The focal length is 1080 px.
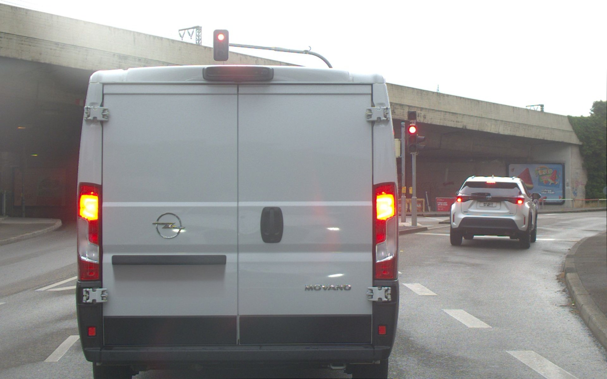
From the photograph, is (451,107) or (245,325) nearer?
(245,325)

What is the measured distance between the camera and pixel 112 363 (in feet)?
21.6

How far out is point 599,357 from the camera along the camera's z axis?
9430 millimetres

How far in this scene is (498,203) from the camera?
23387 mm

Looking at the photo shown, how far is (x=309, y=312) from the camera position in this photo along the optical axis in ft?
22.0

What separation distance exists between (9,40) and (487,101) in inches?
1275

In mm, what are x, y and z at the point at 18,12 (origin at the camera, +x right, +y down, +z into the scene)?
(-9509, -5792, 36455)

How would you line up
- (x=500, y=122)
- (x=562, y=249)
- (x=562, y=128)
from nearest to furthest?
(x=562, y=249) → (x=500, y=122) → (x=562, y=128)

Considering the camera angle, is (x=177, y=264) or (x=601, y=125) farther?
(x=601, y=125)

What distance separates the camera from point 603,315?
11391mm

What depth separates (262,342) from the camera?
6.69 meters

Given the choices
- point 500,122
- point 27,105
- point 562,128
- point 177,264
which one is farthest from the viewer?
point 562,128

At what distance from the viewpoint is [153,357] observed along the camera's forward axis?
6601 millimetres

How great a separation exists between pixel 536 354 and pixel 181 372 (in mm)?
3827

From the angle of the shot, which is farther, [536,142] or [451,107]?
[536,142]

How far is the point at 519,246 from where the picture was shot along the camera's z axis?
79.2 feet

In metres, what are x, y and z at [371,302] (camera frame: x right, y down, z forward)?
(0.43, 0.72, 6.69)

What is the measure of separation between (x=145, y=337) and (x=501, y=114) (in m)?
57.5

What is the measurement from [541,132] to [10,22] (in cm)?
3918

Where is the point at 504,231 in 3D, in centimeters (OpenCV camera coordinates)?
(441, 100, 2351)

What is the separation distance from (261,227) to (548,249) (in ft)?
56.9

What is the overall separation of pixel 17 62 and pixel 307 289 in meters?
33.5

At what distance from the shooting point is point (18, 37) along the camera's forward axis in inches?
1432
